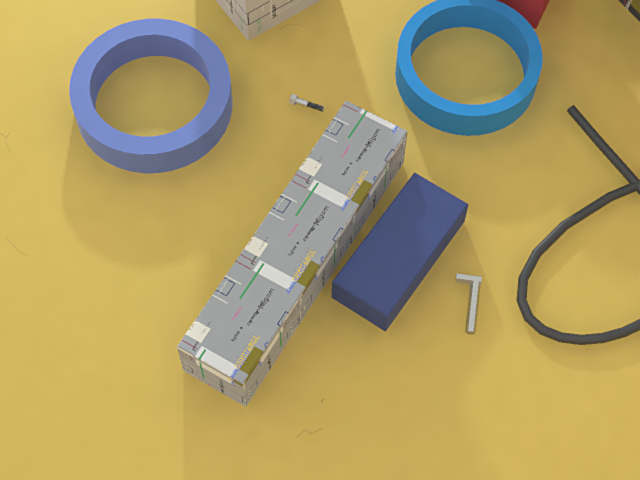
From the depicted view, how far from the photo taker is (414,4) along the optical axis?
860mm

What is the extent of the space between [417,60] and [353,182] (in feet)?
0.42

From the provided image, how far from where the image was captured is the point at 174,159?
2.599ft

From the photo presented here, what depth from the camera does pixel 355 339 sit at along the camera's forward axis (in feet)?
2.47

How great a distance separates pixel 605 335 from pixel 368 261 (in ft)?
0.48

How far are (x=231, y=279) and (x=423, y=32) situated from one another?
22.7 centimetres

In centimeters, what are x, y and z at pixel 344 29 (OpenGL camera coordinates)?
(1.6, 14.0, -85.1)

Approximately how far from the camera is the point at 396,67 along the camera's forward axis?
0.82 meters

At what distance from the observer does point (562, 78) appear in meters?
0.83

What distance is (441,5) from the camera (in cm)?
83.1

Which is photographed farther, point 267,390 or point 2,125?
point 2,125

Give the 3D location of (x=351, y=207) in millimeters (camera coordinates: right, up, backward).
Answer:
(18, 19, -747)

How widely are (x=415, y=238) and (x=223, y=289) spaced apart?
4.70 inches

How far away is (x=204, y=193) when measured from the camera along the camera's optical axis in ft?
2.61

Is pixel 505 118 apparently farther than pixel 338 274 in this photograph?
Yes

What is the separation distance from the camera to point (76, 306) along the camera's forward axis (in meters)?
0.76
